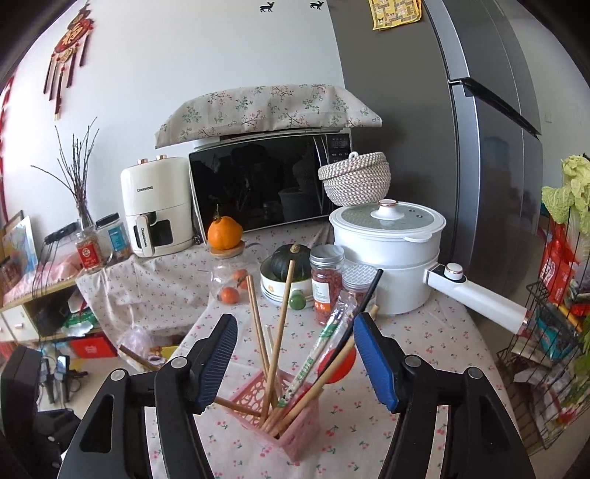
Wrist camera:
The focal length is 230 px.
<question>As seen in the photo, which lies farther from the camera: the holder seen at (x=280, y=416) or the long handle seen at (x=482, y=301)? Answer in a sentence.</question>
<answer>For the holder seen at (x=280, y=416) versus the long handle seen at (x=482, y=301), the deeper object is the long handle.</answer>
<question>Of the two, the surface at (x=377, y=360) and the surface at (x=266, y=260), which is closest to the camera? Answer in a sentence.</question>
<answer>Between the surface at (x=377, y=360) and the surface at (x=266, y=260), the one that comes first in depth is the surface at (x=377, y=360).</answer>
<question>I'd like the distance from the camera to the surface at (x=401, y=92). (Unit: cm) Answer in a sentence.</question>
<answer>The camera sees the surface at (x=401, y=92) at a depth of 50.4 cm.</answer>
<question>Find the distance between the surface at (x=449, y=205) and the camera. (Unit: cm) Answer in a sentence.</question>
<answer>In camera coordinates, the surface at (x=449, y=205) has a depth of 49.8 cm.</answer>
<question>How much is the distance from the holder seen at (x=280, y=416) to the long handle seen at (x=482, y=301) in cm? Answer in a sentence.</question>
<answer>The straight-line distance between the holder seen at (x=280, y=416) and the long handle seen at (x=482, y=301) is 32.6 cm.</answer>
